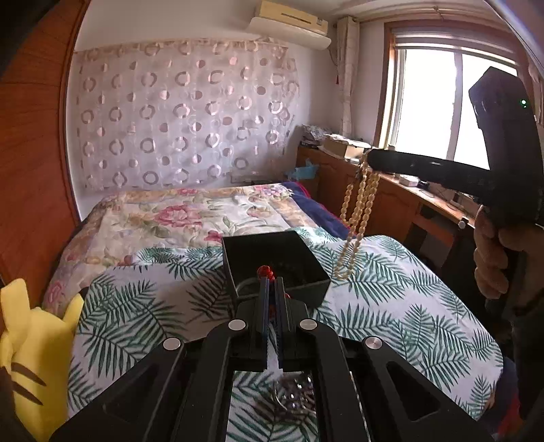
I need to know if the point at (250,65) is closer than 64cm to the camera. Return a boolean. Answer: false
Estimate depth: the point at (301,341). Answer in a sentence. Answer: I'd estimate 7.2cm.
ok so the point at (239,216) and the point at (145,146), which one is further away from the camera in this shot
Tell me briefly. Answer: Farther: the point at (145,146)
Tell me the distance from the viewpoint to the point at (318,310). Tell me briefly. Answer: Somewhere near 28.7cm.
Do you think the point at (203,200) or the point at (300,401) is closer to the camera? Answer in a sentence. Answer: The point at (300,401) is the nearer one.
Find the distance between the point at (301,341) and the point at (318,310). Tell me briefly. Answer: 23.4cm
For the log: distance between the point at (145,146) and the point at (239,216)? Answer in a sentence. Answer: My estimate is 131.3cm.
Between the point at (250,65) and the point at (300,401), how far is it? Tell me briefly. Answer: 228.7cm or so.
